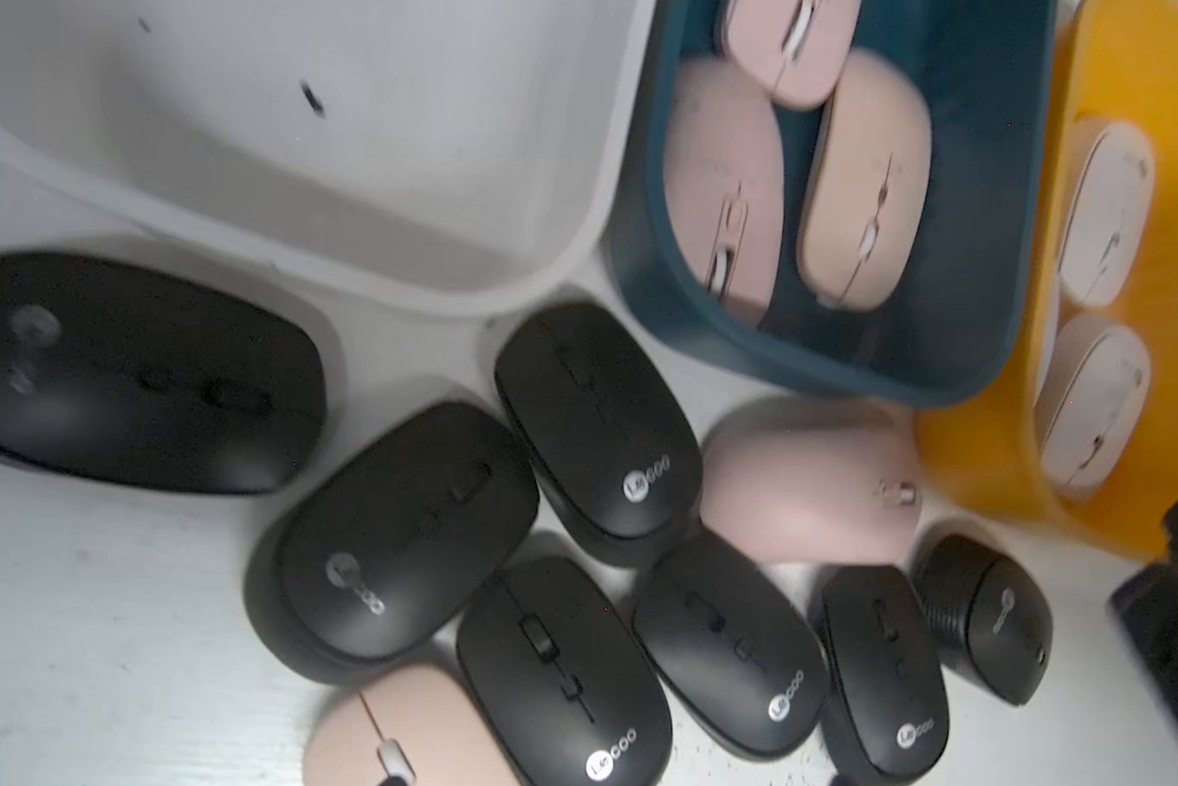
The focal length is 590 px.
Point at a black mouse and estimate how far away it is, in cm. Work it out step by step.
Pixel: (93, 367)
Opposite edges: (99, 479), (142, 269)
Size in pixels = √((142 − 99)² + (479 − 269)²) = 214 px
Real size ≈ 5.5 cm
Distance = focal length × real size / size in pixels = 590 × 5.5 / 214 = 15.2 cm
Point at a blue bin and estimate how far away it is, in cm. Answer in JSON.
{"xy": [959, 23], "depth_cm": 27.4}
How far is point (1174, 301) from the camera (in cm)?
32.9
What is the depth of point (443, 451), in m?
0.193
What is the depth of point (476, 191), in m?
0.214
